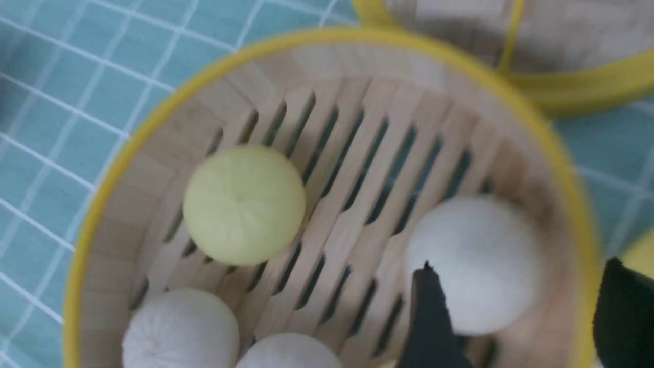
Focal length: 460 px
Is the spot at pixel x=526, y=338 or the spot at pixel x=43, y=349 the nearer one? Answer in a sentence.

The spot at pixel x=526, y=338 is the nearer one.

Depth of the spot at pixel x=636, y=267 from the viewer? Answer in a sentence.

The spot at pixel x=636, y=267 sits about 17.2 cm away.

Which one is closer up, the spot at pixel x=68, y=259 or the spot at pixel x=370, y=349? Tell me briefly.

The spot at pixel x=370, y=349, by the look of it.

Can you tell me whether the spot at pixel x=104, y=82 or the spot at pixel x=227, y=297 is closer to the camera? Tell me briefly.

Closer: the spot at pixel x=227, y=297

